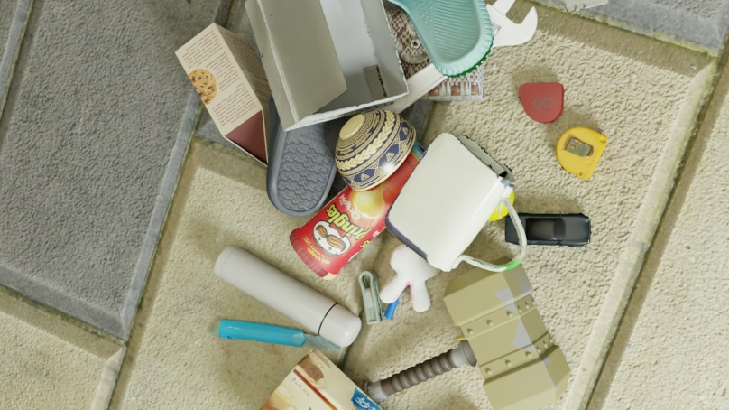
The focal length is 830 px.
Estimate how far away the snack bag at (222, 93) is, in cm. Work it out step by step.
Opposite edges: (192, 37), (266, 163)
True span across the view ≈ 20.3 cm
Apparent span = √((266 − 192)² + (163 − 37)²) = 146 px
Depth = focal length × true span / apparent span = 830 × 20.3 / 146 = 115.4 cm
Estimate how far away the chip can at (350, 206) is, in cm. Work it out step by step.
Opposite edges: (296, 254), (423, 149)
True span across the view ≈ 22.3 cm
Apparent span = √((423 − 296)² + (254 − 149)²) = 165 px
Depth = focal length × true span / apparent span = 830 × 22.3 / 165 = 112.2 cm
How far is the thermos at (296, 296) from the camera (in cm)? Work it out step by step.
Opposite edges: (218, 255), (357, 335)
True span across the view ≈ 22.7 cm
Apparent span = √((357 − 218)² + (335 − 255)²) = 160 px
Depth = focal length × true span / apparent span = 830 × 22.7 / 160 = 117.8 cm
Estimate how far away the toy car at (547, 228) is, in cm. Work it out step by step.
Opposite edges: (504, 229), (590, 229)
True span across the view ≈ 11.3 cm
Apparent span = 590 − 504 = 86 px
Depth = focal length × true span / apparent span = 830 × 11.3 / 86 = 109.1 cm
